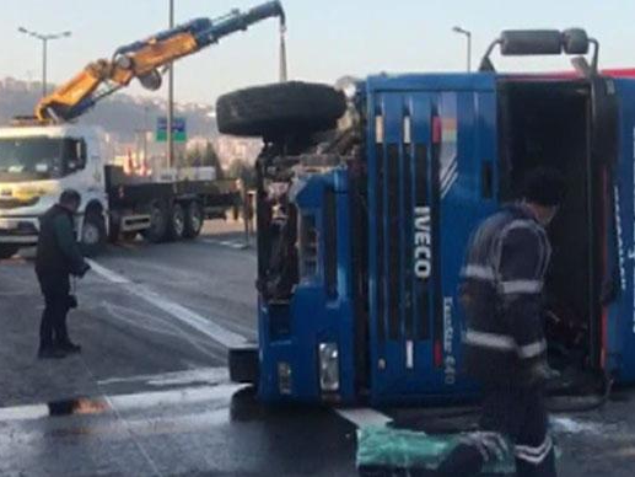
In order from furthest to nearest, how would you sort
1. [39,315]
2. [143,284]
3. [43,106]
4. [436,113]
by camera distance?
[43,106]
[143,284]
[39,315]
[436,113]

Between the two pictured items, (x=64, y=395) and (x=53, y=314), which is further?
(x=53, y=314)

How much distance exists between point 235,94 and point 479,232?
4.10 metres

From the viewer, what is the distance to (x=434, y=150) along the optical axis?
8.07 metres

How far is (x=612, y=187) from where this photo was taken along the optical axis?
8.29m

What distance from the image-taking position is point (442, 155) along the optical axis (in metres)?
8.08

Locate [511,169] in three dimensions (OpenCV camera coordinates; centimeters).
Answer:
(133, -48, 861)

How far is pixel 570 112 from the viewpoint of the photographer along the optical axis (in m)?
9.00

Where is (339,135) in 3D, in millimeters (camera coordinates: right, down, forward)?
(151, -703, 8601)

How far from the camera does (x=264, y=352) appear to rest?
8.42m

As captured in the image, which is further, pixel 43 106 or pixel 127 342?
pixel 43 106

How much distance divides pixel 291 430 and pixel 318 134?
2.19m

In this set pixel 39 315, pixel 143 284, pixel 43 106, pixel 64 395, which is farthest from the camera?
pixel 43 106

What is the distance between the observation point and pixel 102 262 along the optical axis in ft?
76.4

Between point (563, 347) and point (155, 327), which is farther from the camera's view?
point (155, 327)

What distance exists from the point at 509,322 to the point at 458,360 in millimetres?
3110

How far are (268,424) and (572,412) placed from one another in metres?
2.00

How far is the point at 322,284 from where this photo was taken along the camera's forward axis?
8.20m

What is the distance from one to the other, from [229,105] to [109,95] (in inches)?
781

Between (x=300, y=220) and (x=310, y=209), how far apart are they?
164mm

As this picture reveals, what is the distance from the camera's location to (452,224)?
8.13 metres

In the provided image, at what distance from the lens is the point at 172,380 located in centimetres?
1029

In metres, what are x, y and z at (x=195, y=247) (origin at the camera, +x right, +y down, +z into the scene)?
(-2.69, 0.20, 27.80)
